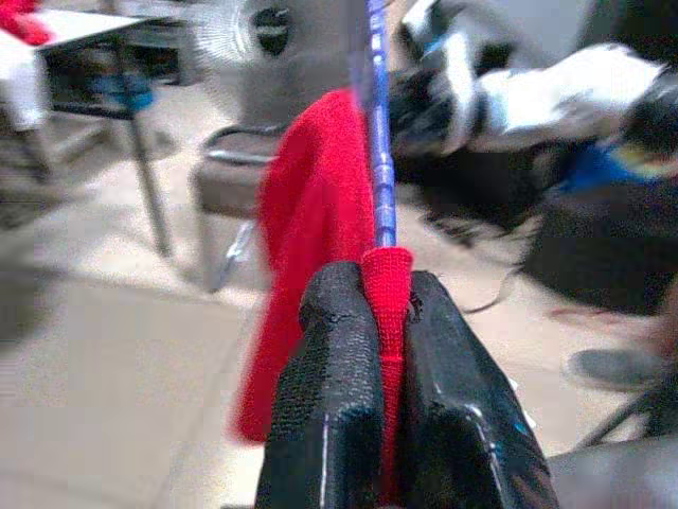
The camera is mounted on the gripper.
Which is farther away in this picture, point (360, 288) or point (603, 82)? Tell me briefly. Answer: Farther: point (603, 82)
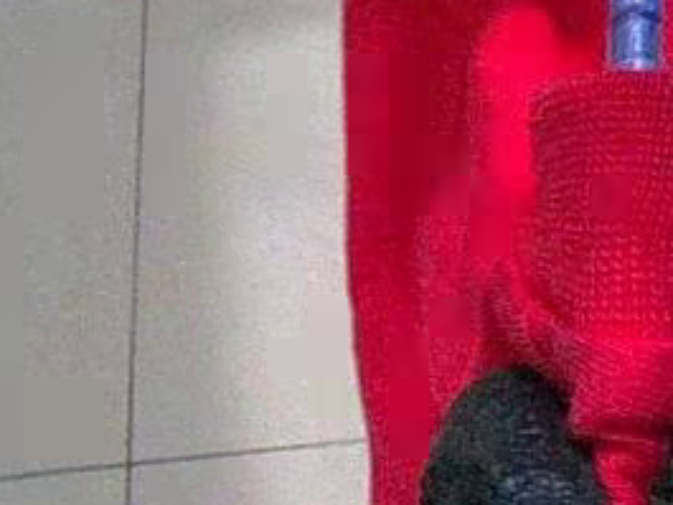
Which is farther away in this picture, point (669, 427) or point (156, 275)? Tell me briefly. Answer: Farther: point (156, 275)
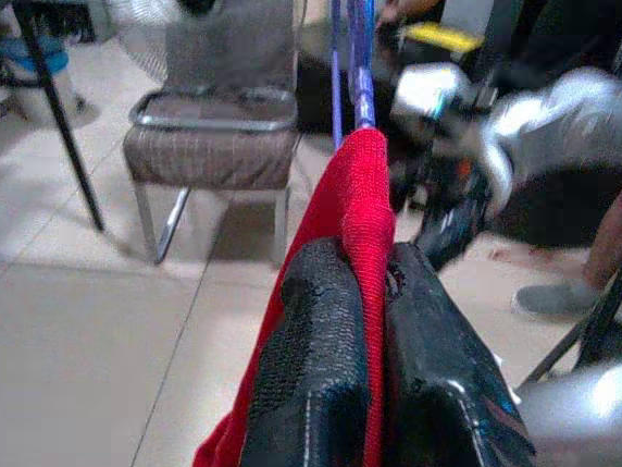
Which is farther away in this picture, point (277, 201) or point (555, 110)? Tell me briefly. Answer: Farther: point (277, 201)
